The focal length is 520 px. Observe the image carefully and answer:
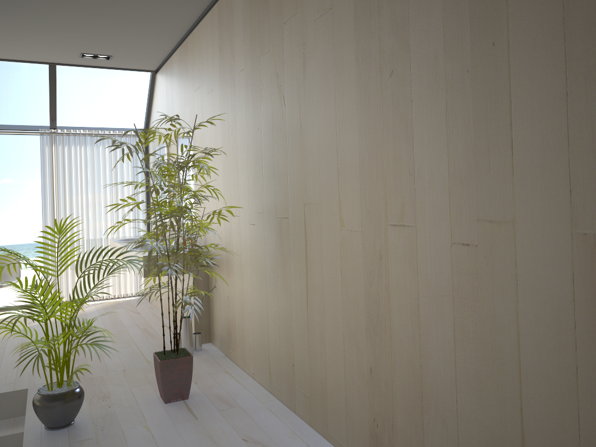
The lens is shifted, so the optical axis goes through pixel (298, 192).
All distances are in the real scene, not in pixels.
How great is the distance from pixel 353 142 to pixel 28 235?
604 inches

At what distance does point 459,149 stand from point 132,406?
2466mm

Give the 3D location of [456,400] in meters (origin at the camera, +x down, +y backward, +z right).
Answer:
(0.70, -1.73, 0.53)

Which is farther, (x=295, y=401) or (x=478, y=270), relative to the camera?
(x=295, y=401)

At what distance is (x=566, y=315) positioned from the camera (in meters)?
1.36

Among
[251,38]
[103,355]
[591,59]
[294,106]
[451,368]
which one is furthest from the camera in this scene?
[103,355]

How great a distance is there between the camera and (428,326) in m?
1.85

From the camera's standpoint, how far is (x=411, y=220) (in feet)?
6.29

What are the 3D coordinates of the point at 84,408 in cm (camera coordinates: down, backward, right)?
(127, -303, -126)

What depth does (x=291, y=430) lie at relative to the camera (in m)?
2.67

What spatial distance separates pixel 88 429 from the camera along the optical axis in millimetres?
2750

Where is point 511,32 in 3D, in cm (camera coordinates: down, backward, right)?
(-46, -149, 62)

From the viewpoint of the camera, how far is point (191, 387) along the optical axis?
331 cm

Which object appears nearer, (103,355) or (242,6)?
(242,6)

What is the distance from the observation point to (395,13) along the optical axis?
6.48ft

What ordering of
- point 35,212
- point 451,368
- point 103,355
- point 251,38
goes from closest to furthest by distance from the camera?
1. point 451,368
2. point 251,38
3. point 103,355
4. point 35,212

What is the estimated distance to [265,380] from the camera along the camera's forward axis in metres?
3.26

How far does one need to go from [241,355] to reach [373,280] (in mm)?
1834

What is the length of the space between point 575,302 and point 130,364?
333 centimetres

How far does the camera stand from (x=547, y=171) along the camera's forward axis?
4.58 ft

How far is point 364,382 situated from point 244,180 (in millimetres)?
1689

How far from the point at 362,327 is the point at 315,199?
2.26ft

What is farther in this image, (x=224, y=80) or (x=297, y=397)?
(x=224, y=80)
